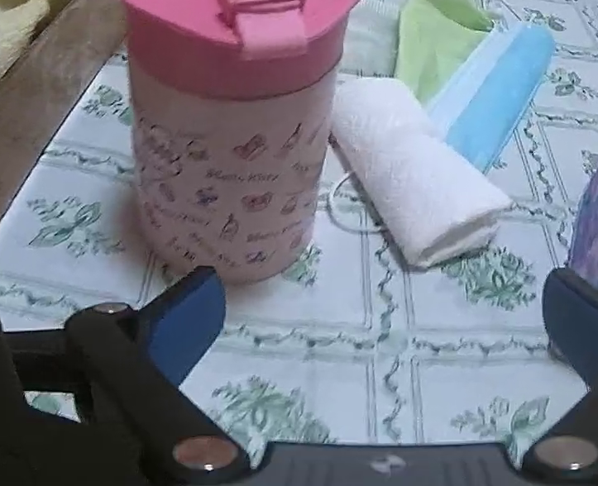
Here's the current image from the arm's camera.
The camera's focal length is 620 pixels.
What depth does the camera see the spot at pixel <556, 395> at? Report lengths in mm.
258 mm
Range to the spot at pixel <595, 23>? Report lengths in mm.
469 mm
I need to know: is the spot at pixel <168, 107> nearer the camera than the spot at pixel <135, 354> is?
no
